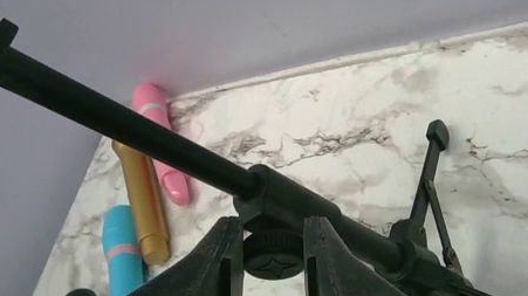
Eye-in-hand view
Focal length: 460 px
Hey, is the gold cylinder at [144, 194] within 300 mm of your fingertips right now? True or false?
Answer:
False.
